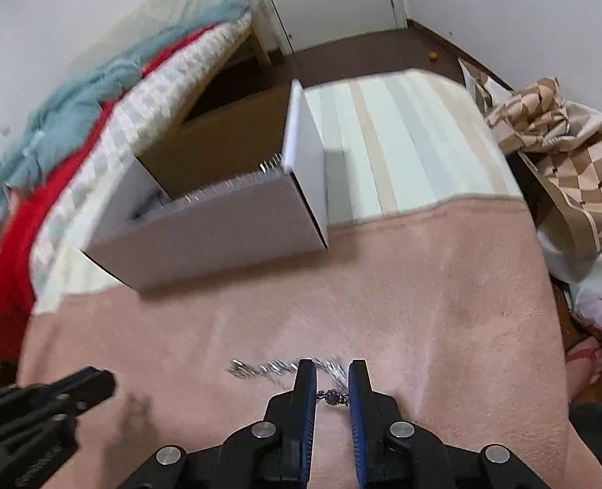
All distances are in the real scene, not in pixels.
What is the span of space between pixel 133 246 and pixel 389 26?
238.1 centimetres

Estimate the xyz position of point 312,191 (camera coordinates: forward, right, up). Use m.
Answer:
(0.189, 0.007, 0.033)

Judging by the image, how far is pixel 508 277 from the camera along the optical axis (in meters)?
0.15

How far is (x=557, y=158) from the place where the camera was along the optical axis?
472 mm

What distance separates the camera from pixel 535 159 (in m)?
0.51

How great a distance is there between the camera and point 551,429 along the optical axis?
0.305 ft

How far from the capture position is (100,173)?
0.51 m

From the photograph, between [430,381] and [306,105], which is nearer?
[430,381]

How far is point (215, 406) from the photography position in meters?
0.16

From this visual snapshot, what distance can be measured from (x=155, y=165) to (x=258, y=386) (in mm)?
237

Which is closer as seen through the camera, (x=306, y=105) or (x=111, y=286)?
(x=306, y=105)

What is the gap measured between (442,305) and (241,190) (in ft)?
0.41

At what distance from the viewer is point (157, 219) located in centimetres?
17.8

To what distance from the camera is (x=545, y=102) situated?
0.43 metres

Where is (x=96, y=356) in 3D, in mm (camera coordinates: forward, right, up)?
(226, -191, -93)

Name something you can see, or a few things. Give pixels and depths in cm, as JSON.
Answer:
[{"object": "box", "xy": [213, 239], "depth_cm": 19.5}, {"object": "checkered bag", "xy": [581, 168], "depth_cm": 41.4}, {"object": "dark bead", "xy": [332, 396], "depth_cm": 14.4}]

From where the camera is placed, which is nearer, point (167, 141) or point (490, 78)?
point (167, 141)

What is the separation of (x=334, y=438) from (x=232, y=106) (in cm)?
25.0
